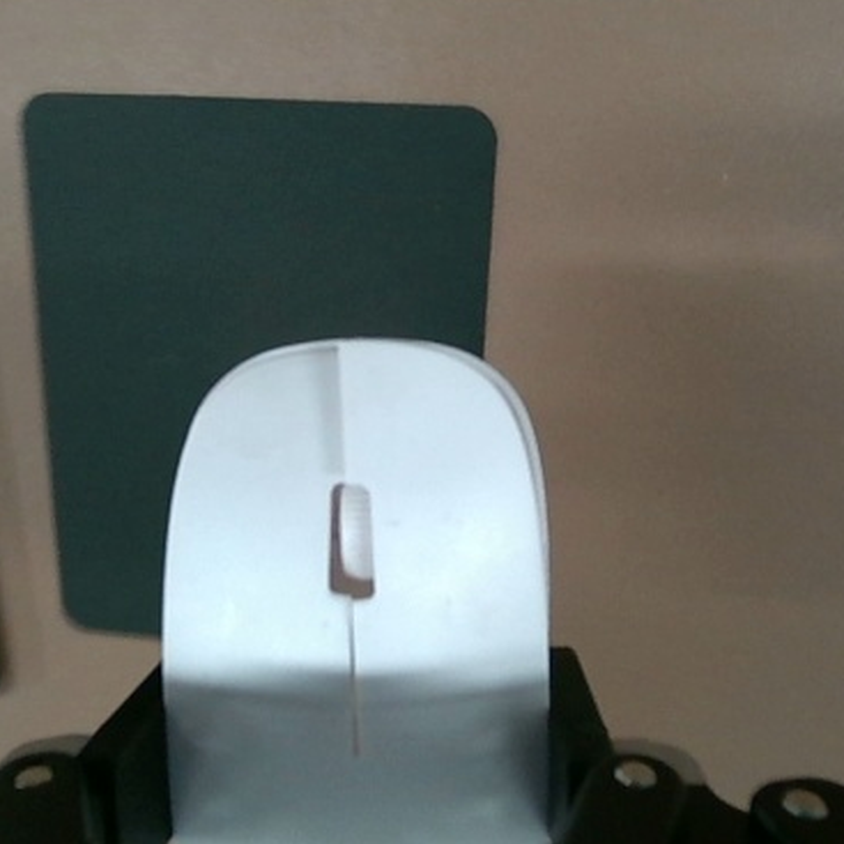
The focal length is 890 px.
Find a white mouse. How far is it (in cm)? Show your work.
Position in the image: (355, 589)
Opposite edges: (164, 631), (546, 631)
Apparent size = 546 − 164 = 382 px
Actual size ≈ 5.8 cm
Depth = focal length × actual size ÷ apparent size = 890 × 5.8 ÷ 382 = 13.5 cm
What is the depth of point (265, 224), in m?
0.306
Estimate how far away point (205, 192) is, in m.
0.305
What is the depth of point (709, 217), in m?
0.291
